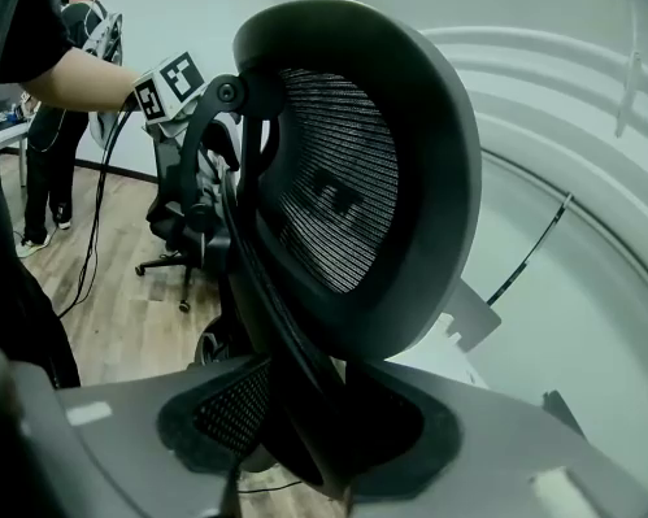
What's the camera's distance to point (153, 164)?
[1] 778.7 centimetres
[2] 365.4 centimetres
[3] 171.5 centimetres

3

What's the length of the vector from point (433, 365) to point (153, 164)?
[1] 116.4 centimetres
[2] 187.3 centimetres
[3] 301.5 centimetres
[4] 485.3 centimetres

3

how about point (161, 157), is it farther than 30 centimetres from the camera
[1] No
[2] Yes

2

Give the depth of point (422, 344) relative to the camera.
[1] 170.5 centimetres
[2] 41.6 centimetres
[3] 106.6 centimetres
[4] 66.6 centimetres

4

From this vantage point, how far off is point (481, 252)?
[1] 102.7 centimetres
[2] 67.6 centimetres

1

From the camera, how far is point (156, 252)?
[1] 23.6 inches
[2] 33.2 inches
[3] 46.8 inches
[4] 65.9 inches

3

